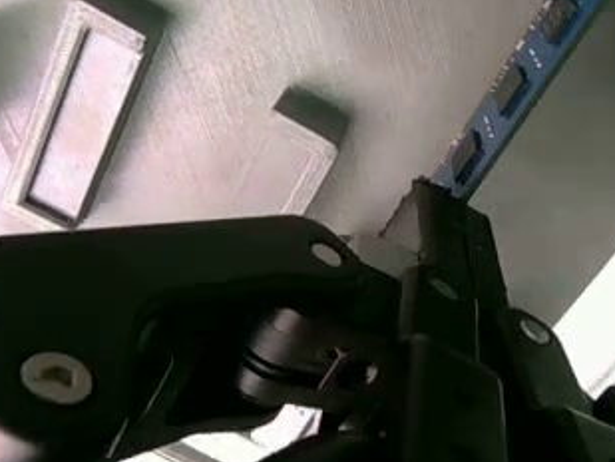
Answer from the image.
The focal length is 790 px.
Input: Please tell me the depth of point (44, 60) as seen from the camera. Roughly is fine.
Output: 0.19 m
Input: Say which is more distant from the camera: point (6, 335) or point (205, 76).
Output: point (205, 76)
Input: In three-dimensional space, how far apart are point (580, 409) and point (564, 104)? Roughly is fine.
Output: 0.09 m
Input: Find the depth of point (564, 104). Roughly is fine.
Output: 0.18 m
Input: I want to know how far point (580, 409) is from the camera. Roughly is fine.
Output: 0.11 m
